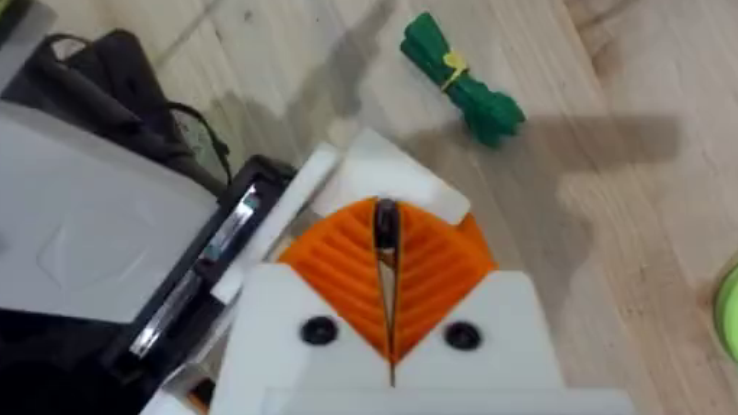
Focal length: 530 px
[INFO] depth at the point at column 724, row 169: 33.2cm
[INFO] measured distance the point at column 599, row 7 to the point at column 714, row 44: 7.3cm
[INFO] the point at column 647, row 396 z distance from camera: 36.2cm
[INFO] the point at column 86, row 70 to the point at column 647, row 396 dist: 46.9cm
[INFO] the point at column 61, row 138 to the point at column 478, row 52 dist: 27.2cm
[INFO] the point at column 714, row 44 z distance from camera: 32.3cm
